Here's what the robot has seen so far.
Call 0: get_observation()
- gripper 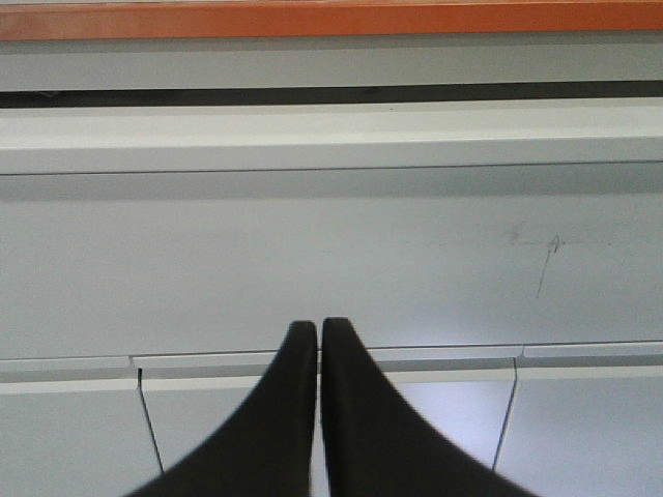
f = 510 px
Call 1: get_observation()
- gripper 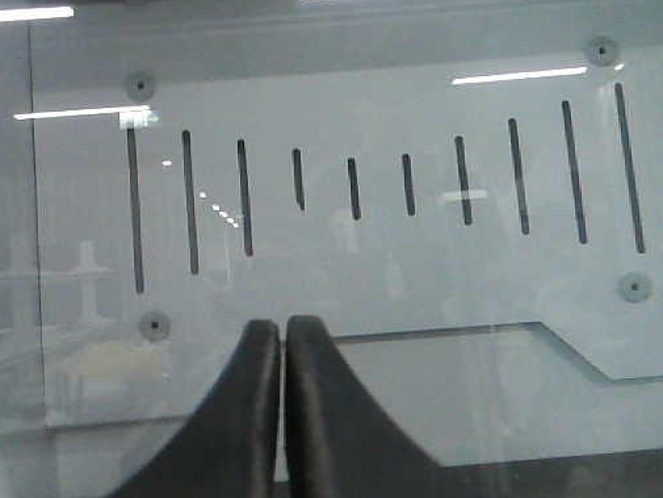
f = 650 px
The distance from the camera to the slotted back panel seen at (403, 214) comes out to 39.4 in.
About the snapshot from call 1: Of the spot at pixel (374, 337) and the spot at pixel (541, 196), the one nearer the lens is the spot at pixel (541, 196).
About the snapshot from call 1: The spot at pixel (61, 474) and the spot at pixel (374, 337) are 31.8 in apart.
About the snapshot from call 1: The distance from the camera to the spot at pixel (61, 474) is 58.8 in.
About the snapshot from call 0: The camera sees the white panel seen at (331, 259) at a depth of 16.4 in.
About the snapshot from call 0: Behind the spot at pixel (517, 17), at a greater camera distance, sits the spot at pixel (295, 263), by 2.4 in.
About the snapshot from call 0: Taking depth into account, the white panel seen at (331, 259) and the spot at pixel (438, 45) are 7.2 in apart.
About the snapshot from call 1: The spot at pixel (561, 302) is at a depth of 39.6 in.
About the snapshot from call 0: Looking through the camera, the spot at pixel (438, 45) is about 14.9 in away.
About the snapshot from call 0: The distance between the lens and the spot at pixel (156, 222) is 15.5 in.
